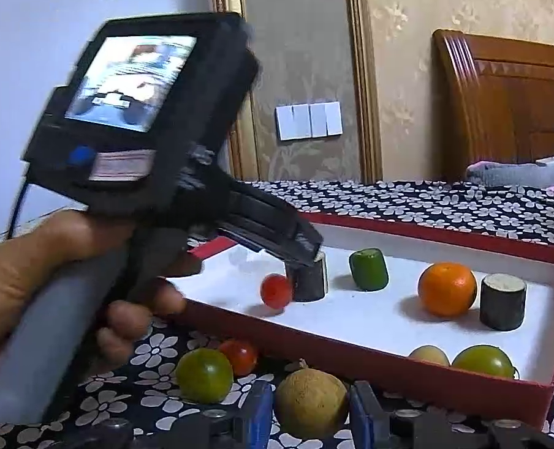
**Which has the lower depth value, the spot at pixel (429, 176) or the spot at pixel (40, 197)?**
The spot at pixel (40, 197)

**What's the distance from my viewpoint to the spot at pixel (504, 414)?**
19.8 centimeters

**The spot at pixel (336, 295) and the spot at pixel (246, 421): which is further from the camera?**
The spot at pixel (336, 295)

